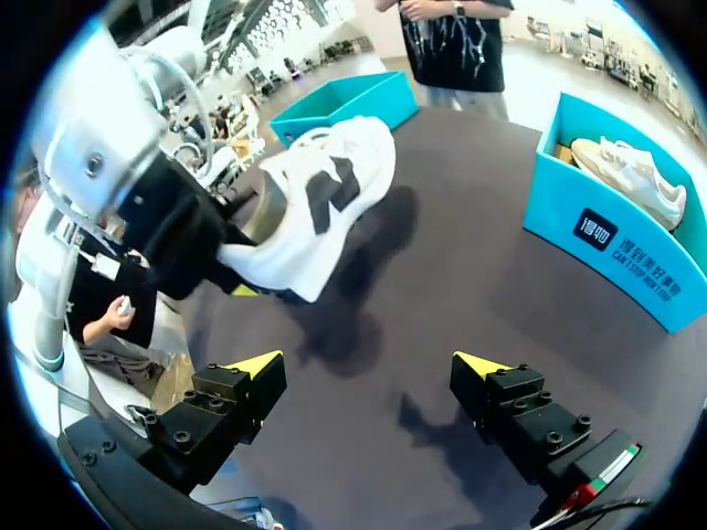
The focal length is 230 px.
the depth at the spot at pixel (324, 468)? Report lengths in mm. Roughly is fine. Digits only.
237
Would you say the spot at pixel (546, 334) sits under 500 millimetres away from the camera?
Yes.
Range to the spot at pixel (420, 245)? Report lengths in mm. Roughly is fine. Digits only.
353
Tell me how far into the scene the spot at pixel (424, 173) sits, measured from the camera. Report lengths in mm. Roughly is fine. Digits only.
424
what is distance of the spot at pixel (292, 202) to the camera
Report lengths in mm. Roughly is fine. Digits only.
210
